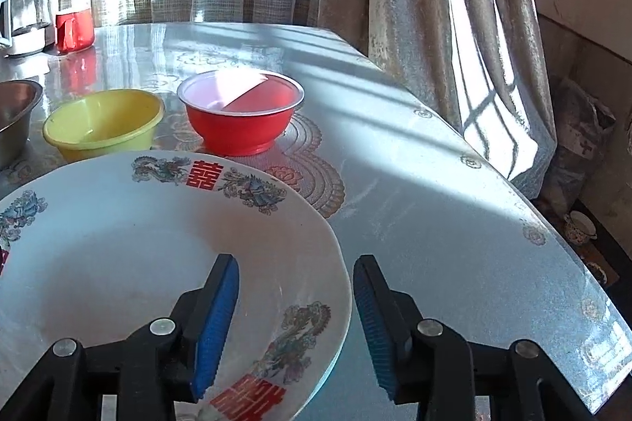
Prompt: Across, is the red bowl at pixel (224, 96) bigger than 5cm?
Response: yes

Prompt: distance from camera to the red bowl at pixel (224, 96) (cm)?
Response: 34.8cm

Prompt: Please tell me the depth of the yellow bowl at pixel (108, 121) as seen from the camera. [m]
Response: 0.306m

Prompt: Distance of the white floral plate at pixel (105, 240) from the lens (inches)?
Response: 7.0in

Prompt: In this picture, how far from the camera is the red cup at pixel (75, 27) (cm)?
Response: 52.2cm

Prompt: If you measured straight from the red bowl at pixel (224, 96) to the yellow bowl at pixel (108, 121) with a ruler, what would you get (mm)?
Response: 126mm

